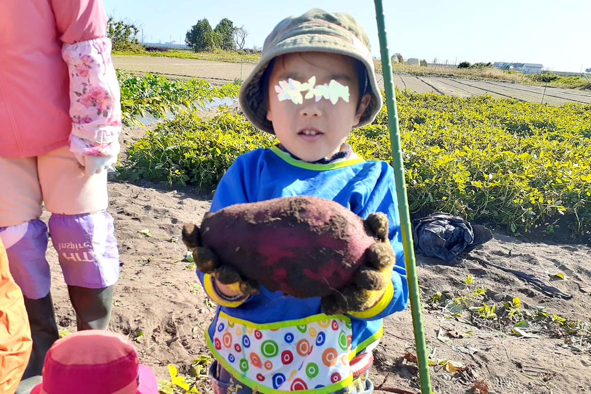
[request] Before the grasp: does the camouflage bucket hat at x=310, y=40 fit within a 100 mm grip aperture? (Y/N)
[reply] N.
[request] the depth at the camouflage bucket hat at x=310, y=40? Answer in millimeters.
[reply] Around 977 mm.
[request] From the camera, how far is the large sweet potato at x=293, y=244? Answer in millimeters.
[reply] Around 885 mm.
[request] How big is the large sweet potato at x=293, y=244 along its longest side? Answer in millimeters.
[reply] Around 287 mm.
